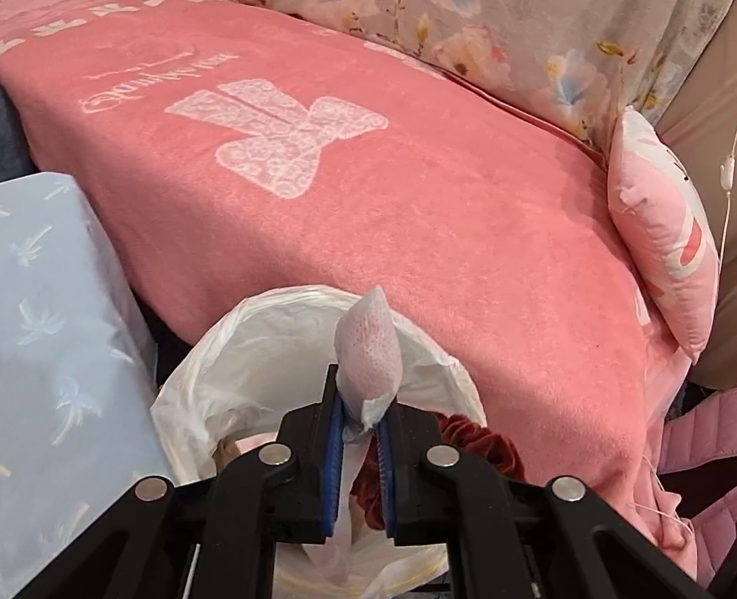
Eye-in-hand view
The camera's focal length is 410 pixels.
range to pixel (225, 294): 40.4 cm
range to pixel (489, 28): 68.4 cm
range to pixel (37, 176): 32.6 cm
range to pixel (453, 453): 8.0 cm
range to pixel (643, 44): 55.1 cm
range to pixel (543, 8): 60.3 cm
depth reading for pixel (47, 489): 17.9 cm
